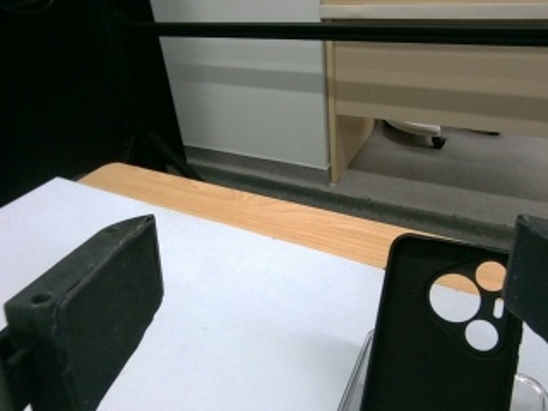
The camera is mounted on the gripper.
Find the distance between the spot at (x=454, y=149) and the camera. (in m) 1.78 metres
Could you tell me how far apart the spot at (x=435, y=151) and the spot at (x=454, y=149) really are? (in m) 0.09 metres
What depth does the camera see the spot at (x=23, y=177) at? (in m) 1.34 metres
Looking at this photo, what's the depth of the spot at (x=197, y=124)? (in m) 1.85 metres
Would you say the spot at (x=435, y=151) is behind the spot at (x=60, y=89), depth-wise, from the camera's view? yes
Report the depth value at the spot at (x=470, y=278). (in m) 0.22 metres
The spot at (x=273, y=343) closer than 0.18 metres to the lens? no
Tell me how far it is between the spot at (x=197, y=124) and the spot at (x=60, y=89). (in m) 0.62 metres
